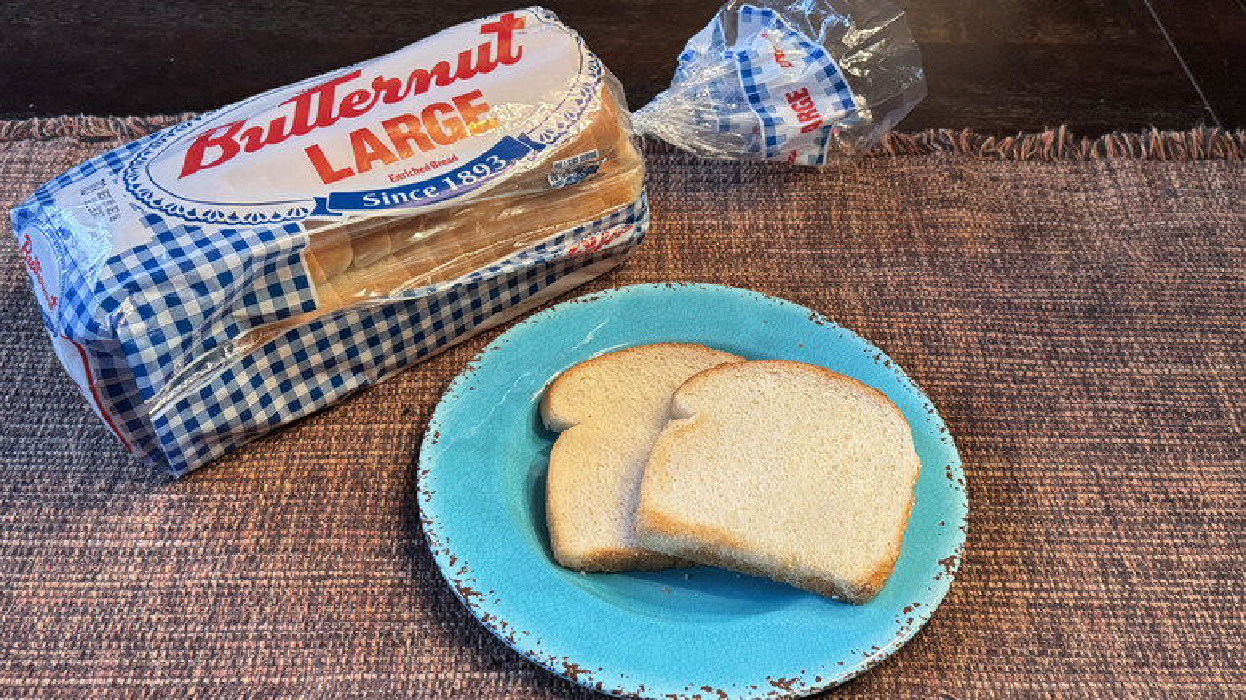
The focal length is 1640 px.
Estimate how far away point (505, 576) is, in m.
0.659
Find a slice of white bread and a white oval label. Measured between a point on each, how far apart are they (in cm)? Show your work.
Slice of white bread: pixel (783, 478), depth: about 67.0 cm
White oval label: pixel (379, 128), depth: about 72.8 cm
Offset across the image: about 23.0 cm
Depth offset = 72.8 - 67.0 = 5.8 cm
Distance = sqrt(offset across the image^2 + depth offset^2) = sqrt(23.0^2 + 5.8^2) = 23.7 cm
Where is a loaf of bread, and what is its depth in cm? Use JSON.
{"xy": [334, 234], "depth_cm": 70.0}
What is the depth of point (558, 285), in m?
0.794
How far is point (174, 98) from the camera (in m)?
0.926
